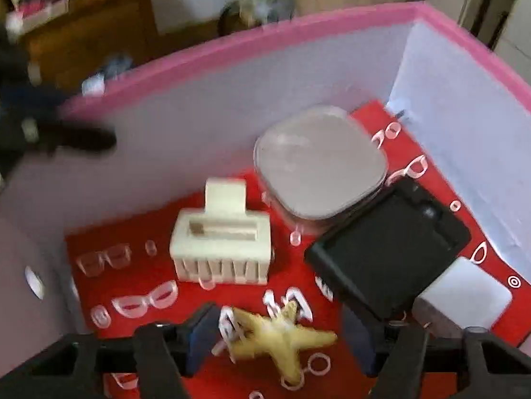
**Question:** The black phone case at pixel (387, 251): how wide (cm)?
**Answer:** 6.0cm.

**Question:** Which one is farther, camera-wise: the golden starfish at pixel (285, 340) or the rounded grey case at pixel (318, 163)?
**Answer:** The rounded grey case.

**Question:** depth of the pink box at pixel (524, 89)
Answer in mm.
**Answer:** 154mm.

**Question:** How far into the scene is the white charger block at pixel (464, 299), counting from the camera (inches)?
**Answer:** 6.8in.

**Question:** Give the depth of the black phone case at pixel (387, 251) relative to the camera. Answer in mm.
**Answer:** 199mm.

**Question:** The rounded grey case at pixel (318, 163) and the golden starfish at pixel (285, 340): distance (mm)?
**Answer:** 107mm.

